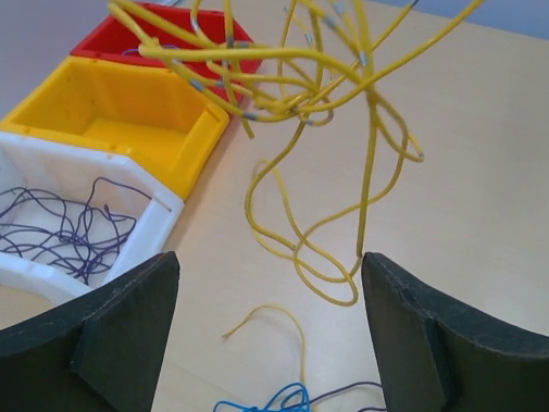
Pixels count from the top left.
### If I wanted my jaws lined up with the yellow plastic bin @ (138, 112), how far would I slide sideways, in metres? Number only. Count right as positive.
-0.158

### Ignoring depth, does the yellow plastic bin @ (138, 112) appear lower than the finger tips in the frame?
no

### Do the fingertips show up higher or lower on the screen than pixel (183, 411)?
higher

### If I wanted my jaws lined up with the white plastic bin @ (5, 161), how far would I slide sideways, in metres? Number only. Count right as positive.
-0.252

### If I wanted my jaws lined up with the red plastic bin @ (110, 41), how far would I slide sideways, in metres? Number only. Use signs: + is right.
-0.196

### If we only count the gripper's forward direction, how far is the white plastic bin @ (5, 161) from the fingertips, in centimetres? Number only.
20.2

